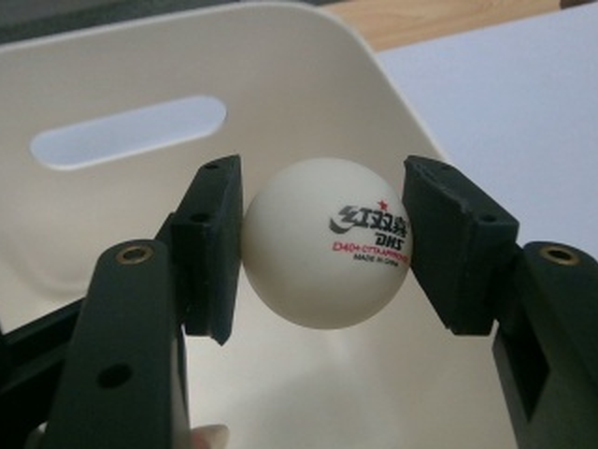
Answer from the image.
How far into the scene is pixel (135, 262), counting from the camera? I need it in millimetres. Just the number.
74

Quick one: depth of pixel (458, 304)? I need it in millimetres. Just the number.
85

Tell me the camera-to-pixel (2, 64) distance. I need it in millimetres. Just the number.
139

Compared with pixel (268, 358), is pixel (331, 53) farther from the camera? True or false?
False

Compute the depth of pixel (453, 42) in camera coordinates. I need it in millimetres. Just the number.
368

